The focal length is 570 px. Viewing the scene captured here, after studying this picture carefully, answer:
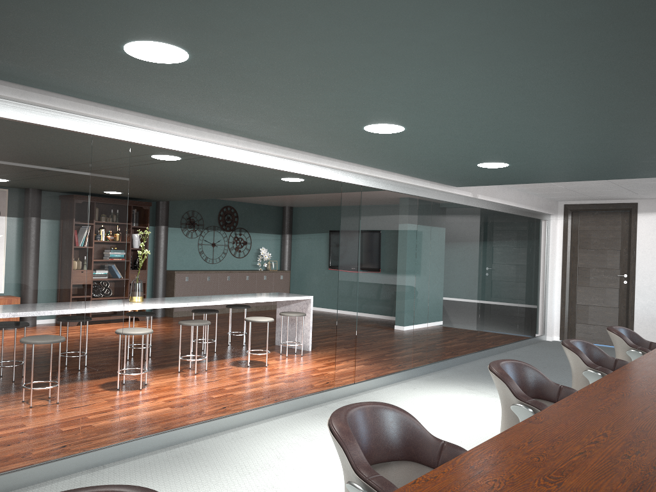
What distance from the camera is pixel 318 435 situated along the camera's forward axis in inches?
155

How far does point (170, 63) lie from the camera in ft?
7.66

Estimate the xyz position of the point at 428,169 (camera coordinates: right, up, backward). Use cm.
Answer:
(90, 68, -504)

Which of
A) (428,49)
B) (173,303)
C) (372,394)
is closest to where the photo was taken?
(428,49)

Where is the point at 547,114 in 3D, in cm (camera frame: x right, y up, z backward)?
(115, 69, -298)

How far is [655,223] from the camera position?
8103mm

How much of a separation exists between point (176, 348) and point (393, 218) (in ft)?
10.9

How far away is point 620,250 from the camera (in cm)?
844

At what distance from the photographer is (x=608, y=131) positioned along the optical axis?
3.32 m

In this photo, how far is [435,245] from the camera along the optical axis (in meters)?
6.19

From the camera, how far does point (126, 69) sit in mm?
2471

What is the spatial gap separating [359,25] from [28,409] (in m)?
2.53

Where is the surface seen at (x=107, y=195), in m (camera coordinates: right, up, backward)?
(-1.27, 0.29, -3.27)

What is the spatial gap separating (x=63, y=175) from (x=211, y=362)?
11.9 ft

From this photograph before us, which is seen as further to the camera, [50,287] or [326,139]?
[326,139]

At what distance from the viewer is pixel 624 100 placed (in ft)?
8.73

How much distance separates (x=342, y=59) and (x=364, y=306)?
325cm

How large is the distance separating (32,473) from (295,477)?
138cm

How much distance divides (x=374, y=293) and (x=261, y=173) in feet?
5.44

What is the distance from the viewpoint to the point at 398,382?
5646 mm

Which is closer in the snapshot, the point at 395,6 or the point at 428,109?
the point at 395,6

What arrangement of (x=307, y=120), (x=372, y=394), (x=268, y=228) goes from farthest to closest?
(x=268, y=228) > (x=372, y=394) > (x=307, y=120)

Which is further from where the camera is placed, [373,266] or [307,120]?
[373,266]
